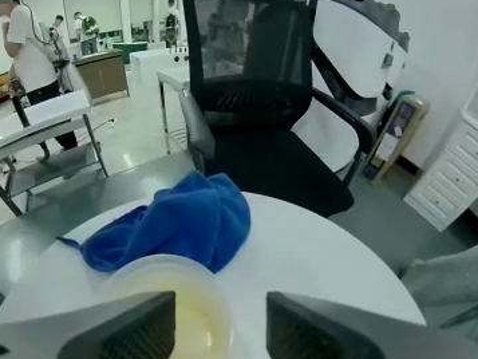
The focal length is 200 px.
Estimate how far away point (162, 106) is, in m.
1.523
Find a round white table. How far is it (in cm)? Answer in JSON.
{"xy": [334, 255], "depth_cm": 21.7}
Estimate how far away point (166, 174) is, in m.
1.331
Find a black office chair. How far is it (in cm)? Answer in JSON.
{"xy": [273, 107], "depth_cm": 73.1}
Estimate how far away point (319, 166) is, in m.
0.694
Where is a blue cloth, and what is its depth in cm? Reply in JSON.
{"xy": [177, 228], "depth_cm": 19.9}
